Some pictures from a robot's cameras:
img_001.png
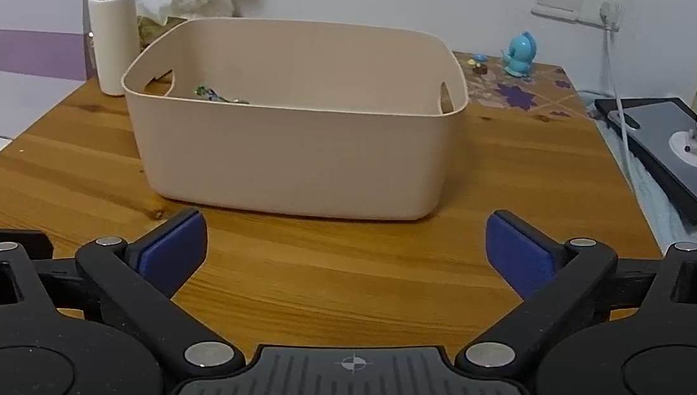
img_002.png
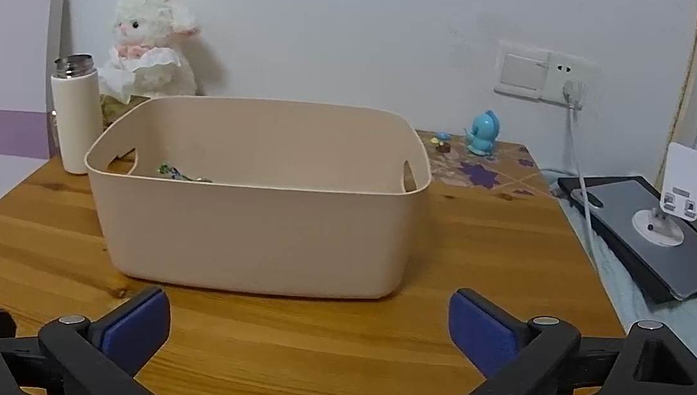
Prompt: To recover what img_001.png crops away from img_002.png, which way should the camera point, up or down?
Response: Up

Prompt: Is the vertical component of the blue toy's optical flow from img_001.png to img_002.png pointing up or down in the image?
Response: Down

